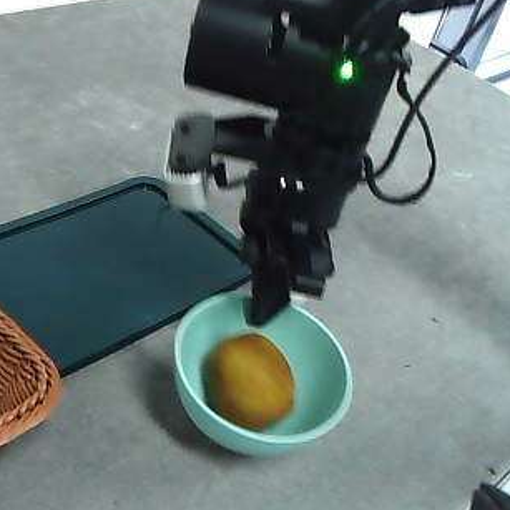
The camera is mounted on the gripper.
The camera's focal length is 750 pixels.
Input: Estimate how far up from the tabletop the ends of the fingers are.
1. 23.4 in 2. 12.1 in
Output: 2
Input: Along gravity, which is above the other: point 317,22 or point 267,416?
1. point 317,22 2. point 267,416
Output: 1
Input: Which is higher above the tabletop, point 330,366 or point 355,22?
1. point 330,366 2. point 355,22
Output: 2
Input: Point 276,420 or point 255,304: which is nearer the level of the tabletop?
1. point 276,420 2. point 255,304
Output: 1
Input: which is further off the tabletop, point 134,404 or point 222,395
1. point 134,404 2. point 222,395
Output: 2
